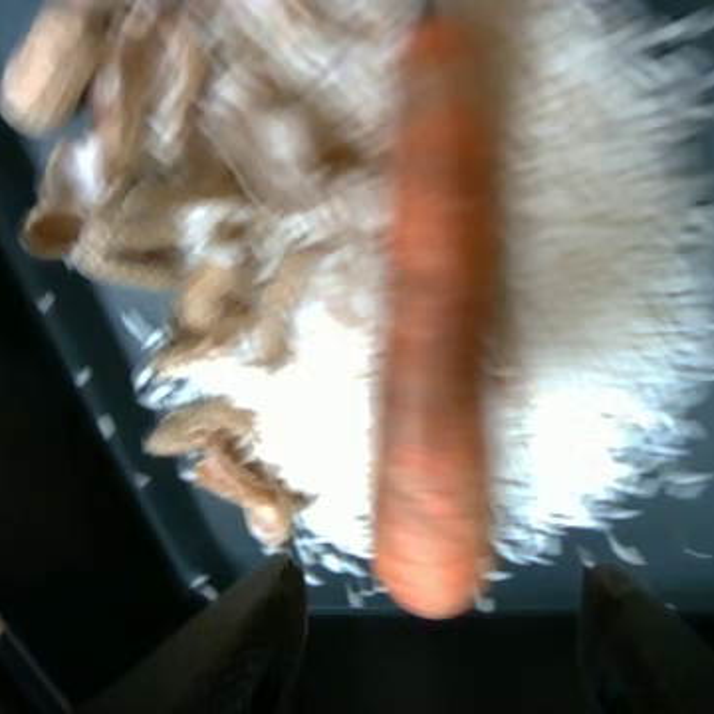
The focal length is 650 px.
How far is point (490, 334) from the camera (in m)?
0.112
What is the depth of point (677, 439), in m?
0.138
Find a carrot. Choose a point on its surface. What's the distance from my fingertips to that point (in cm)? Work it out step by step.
Where the fingertips would meet: pixel (438, 587), depth ~ 9.5 cm
Carrot: pixel (439, 244), depth ~ 10.0 cm
Forward = object depth - fingertip depth = 10.0 - 9.5 = 0.5 cm
Right of the fingertips ~ 0.0 cm
Down from the fingertips ~ -5.1 cm
Straight-line distance = sqrt(forward**2 + right**2 + down**2) = sqrt(0.5**2 + 0.0**2 + (-5.1)**2) = 5.1 cm
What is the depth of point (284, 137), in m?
0.107
